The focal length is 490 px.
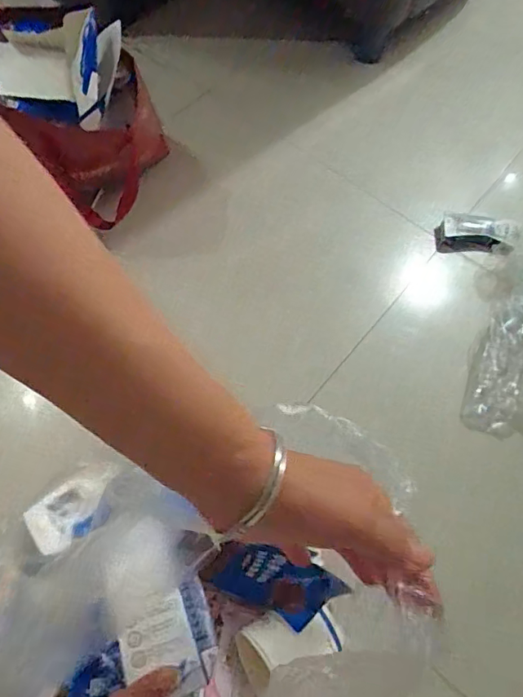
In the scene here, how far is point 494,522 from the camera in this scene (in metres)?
0.706

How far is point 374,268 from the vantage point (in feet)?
2.974

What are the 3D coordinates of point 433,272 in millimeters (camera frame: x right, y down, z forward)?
(317, -139, 909)

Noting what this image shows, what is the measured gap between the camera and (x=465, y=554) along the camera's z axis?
698 millimetres

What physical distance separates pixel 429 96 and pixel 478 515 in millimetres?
1133

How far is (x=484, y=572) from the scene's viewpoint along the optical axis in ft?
2.241

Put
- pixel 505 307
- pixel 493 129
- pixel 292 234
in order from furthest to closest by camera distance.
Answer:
1. pixel 493 129
2. pixel 292 234
3. pixel 505 307

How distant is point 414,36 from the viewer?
1167 millimetres

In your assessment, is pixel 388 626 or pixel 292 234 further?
pixel 292 234

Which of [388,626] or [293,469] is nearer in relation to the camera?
[293,469]

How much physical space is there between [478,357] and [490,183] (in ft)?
3.237

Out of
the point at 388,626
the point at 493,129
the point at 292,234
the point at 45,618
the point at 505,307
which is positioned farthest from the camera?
the point at 493,129

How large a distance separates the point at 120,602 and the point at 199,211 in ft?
2.440

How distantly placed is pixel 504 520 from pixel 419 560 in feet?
1.761

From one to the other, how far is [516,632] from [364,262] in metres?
0.615

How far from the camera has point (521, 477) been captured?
726 mm

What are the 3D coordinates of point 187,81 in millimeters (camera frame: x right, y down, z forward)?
(-182, -653, 1210)

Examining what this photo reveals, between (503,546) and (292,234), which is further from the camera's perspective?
(292,234)

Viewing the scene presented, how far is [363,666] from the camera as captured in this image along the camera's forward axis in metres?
0.673

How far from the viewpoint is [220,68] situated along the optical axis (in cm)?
115.8

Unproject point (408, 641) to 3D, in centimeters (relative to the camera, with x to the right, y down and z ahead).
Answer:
(20.5, 40.8, 67.4)

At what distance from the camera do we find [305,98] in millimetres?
1139

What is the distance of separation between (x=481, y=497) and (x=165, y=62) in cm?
117.8
